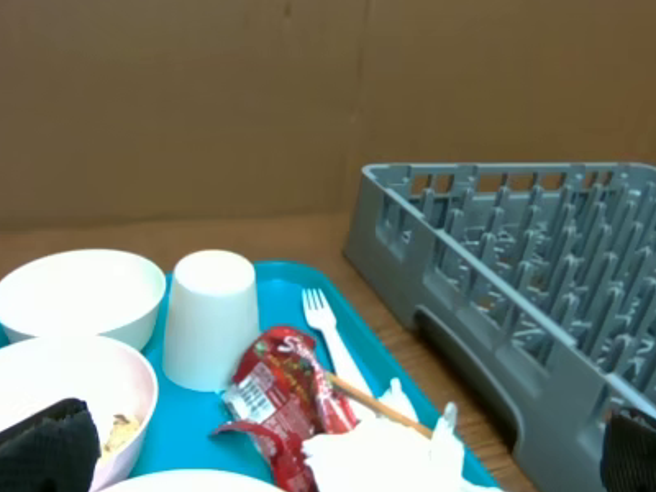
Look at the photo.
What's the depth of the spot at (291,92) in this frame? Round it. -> 24 in
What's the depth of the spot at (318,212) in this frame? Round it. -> 28 in
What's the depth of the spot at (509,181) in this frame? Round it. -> 27 in
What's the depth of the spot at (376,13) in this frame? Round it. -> 24 in
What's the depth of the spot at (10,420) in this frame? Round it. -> 13 in
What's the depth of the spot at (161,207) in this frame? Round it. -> 25 in
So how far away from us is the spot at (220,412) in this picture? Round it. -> 15 in
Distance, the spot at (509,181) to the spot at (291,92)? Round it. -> 12 in
